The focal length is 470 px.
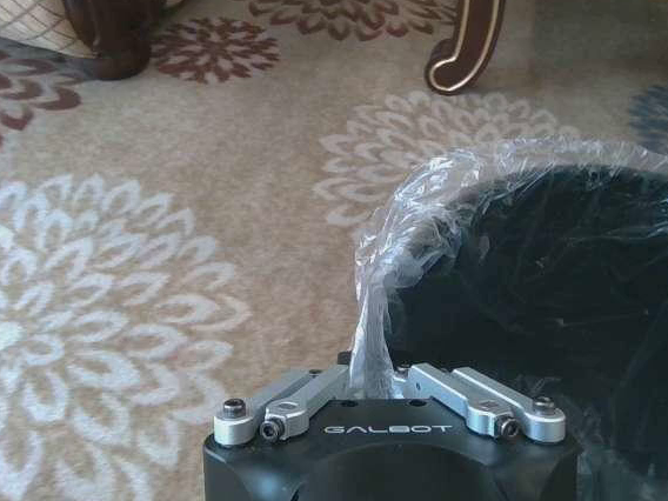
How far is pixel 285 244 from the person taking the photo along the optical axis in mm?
540

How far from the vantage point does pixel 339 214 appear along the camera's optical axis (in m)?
0.57

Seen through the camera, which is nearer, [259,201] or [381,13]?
[259,201]

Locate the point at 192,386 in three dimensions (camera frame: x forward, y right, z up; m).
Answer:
(0.431, -0.131, -0.126)

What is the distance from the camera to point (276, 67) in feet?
2.50

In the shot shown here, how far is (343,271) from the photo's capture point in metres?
0.52

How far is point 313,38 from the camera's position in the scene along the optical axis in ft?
2.72

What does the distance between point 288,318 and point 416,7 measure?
752mm

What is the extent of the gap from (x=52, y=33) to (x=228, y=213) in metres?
0.34

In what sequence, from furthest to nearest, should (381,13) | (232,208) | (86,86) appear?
(381,13)
(86,86)
(232,208)

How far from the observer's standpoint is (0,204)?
1.798ft

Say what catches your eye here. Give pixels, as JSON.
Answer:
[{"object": "liner", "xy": [442, 201]}]

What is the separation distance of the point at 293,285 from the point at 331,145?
0.788 ft

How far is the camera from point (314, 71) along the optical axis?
0.76 metres

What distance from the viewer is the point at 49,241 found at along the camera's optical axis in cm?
52.0

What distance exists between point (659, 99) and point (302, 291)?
738 mm

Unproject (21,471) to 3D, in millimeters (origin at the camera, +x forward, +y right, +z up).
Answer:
(379, -253, -179)

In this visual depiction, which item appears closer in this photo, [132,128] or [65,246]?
[65,246]
